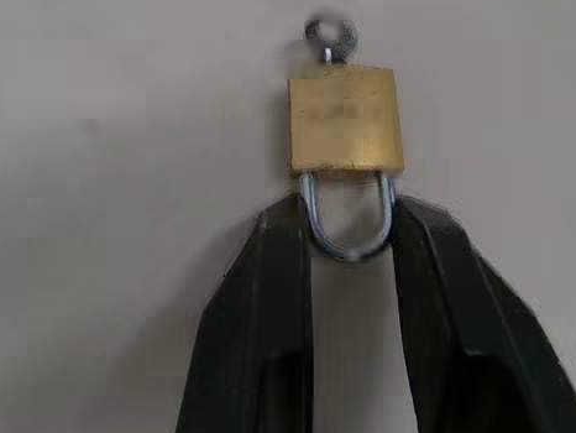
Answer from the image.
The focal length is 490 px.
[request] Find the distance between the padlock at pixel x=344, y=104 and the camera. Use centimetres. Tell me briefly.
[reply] 10.0 cm from the camera.
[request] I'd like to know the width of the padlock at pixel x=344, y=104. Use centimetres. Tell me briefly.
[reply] Approximately 2.3 cm.
